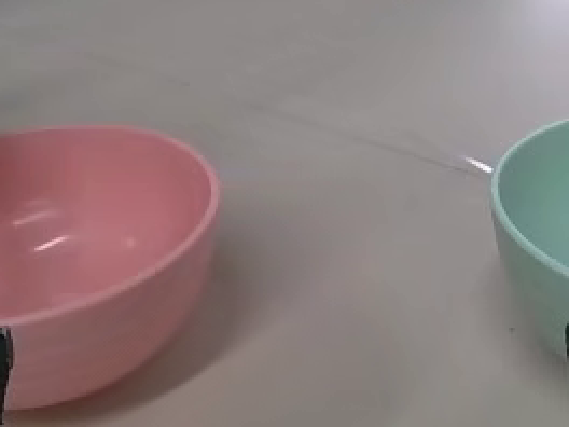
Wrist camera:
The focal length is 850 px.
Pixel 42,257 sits 31.2 centimeters from the camera.
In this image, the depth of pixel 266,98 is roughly 48.0 centimeters.
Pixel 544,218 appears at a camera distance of 27.7 centimeters.
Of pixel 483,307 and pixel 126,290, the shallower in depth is pixel 126,290.
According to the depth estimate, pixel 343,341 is 28.1 centimeters from the camera.
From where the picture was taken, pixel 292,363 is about 27.1 centimeters away.
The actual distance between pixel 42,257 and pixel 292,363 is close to 10.6 centimeters.
